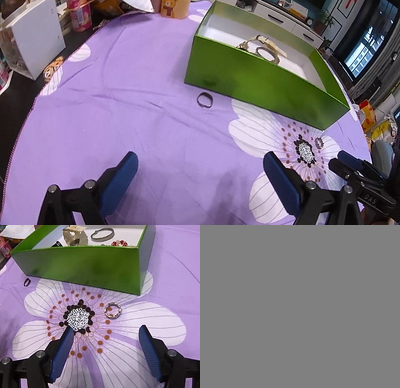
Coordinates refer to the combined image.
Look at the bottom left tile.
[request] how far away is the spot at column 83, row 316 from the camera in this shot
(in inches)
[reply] Estimated at 6.8 inches.
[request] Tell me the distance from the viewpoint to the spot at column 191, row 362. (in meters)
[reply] The camera is 0.065 meters from the spot at column 191, row 362.
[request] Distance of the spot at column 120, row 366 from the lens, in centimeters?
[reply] Somewhere near 12.7 centimeters.
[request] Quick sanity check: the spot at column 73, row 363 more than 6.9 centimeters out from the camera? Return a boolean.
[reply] True
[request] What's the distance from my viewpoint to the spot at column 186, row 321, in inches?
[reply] About 5.1 inches from the camera.
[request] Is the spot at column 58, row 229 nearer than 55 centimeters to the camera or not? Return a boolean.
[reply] True
